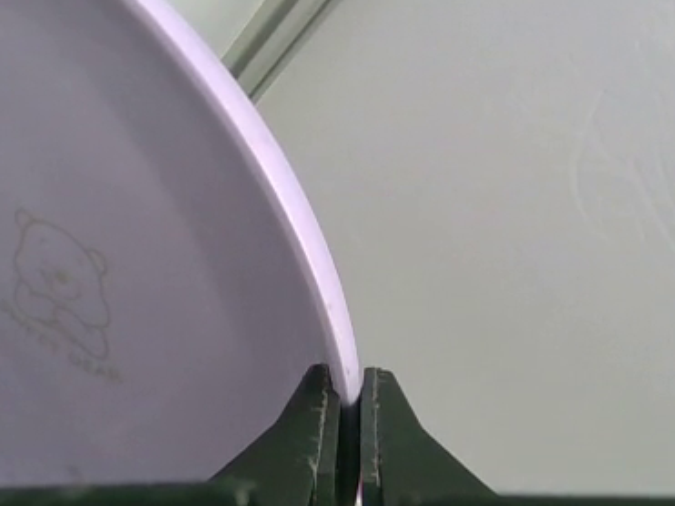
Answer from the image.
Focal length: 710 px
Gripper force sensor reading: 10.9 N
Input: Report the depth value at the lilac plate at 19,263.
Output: 7.2 inches
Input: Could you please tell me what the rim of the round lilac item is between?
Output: The two dark gripper jaws.
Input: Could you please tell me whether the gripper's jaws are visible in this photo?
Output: Yes, the dark jaws can be seen at the bottom of the photo.
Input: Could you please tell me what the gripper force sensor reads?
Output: The gripper force sensor reads 10.9 N.
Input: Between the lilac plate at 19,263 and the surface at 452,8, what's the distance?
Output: 14.1 inches
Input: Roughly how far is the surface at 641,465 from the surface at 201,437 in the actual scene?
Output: 15.2 inches
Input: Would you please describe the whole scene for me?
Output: A smooth, pale lilac round item with a faint bear drawing fills the left side of the view, and its curved rim runs down to the dark gripper jaws at the bottom. Behind it is a plain, pale grey-white surface, with a strip-like edge near the top.
